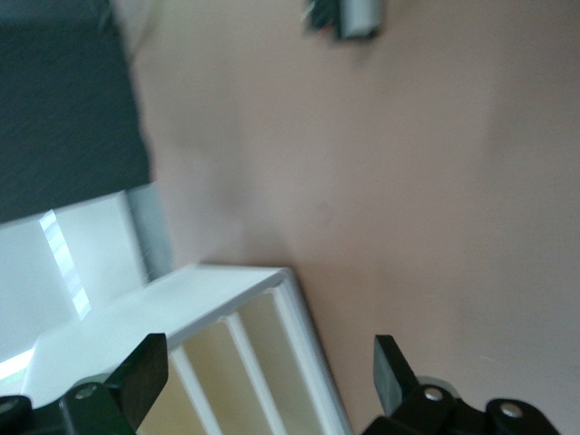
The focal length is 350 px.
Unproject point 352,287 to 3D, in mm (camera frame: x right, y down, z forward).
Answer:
(63, 69, 367)

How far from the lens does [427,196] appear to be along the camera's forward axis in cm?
26.4

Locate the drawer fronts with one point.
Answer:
(271,359)

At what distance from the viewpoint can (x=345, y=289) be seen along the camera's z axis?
0.377m

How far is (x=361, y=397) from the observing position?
426 millimetres

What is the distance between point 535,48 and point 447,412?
19.0cm

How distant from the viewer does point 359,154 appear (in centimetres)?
30.0

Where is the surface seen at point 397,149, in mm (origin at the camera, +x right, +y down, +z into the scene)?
(81, -55, 270)

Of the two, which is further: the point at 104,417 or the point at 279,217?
the point at 279,217

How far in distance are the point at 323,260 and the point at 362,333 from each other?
89 millimetres

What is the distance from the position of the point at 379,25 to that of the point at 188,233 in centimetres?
56.2

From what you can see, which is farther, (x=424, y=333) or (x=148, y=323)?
(x=148, y=323)

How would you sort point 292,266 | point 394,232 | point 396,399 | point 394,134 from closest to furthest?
point 396,399 < point 394,134 < point 394,232 < point 292,266

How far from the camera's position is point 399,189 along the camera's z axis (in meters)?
0.281

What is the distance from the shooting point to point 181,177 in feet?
2.072

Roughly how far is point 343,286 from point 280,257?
0.110m

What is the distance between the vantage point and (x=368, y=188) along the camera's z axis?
1.003ft

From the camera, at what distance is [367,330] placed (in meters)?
0.373
